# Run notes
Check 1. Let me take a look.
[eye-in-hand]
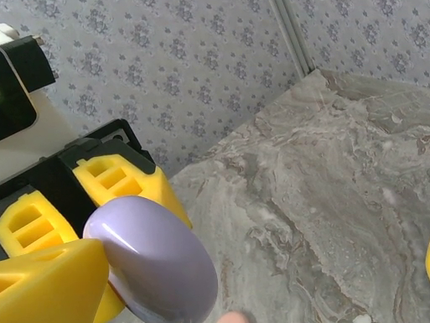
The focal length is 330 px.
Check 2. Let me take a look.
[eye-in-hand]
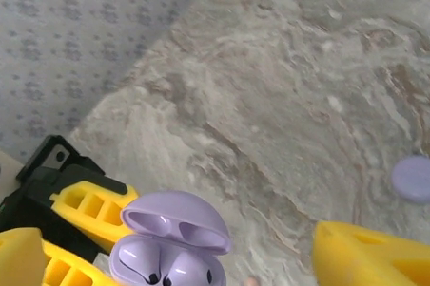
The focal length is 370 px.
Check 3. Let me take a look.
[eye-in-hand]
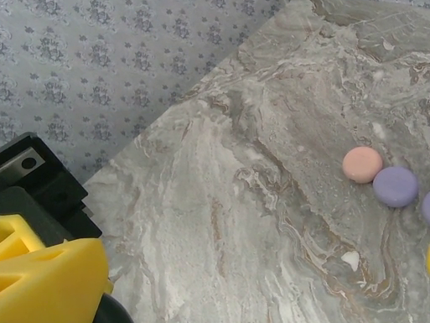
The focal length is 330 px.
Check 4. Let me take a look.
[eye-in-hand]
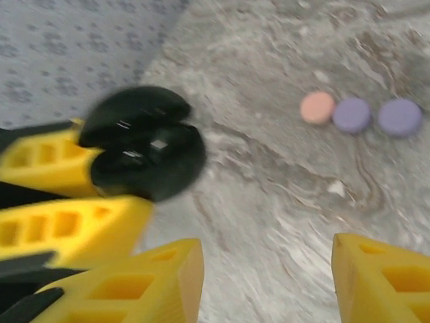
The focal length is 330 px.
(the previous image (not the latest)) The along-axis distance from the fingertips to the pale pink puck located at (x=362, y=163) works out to 0.279 m.
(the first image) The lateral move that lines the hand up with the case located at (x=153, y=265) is 0.031 m left.
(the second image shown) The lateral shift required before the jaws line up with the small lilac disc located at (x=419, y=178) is 0.249 m right.
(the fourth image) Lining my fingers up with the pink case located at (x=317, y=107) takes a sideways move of 0.074 m right.
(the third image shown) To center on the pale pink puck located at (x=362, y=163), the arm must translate right.
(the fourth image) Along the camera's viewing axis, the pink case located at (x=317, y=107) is 0.448 m out.
